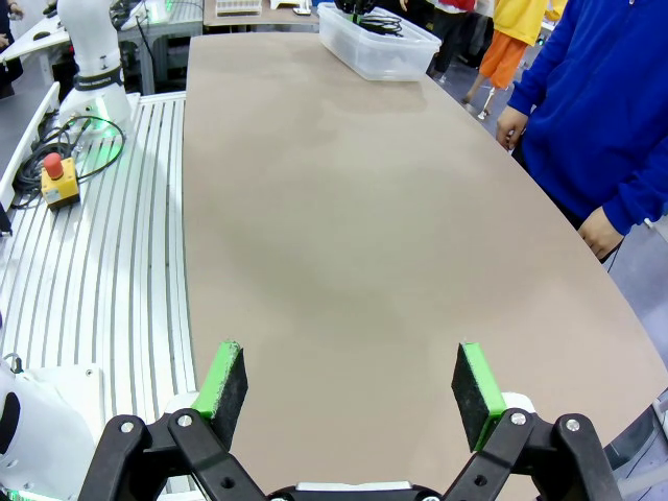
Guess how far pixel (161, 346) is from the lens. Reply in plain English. Looks like 484 millimeters.
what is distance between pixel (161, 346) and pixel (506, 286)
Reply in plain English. Best guess: 472 millimeters.
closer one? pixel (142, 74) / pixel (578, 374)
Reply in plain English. Should be pixel (578, 374).
